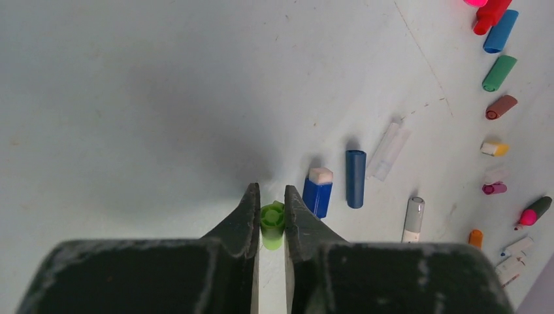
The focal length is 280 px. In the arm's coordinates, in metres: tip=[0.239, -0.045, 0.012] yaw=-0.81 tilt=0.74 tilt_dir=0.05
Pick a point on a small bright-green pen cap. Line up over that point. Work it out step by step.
Small bright-green pen cap: at (272, 223)
Where the gripper would land: (266, 185)
Error right in the picture: about -0.012 m (measured in the arm's xy plane; from this camera angle, the point appears right of the landing spot)
Error up in the picture: about -0.004 m
Picture right, in the arm's axes = (cos(yaw), sin(yaw)) = (cos(-0.81), sin(-0.81)) = (0.689, -0.724)
Picture up, in the arm's axes = (-sin(yaw), cos(yaw)) = (0.724, 0.689)
Move = error right * picture right + error up * picture up = -0.012 * (0.689, -0.724) + (-0.004) * (0.724, 0.689) = (-0.011, 0.006) m
Goal = tip + move = (0.239, -0.045) + (-0.011, 0.006) = (0.228, -0.039) m
Length of the move = sqrt((-0.011)^2 + 0.006^2) = 0.013 m
Lined up before the move (within 0.02 m)? 0.013 < 0.02, so yes
